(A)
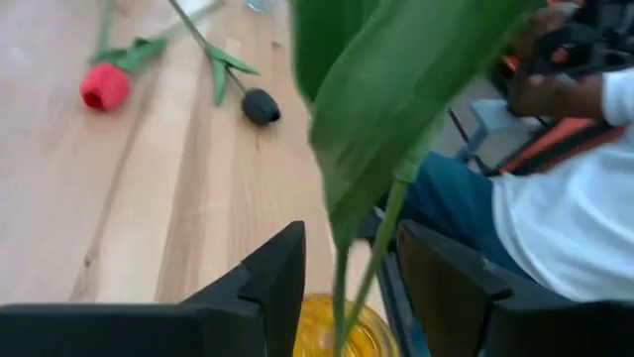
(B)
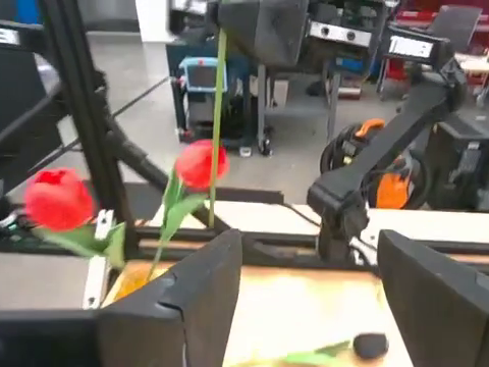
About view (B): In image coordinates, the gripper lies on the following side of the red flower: right.
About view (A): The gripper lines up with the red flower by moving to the left.
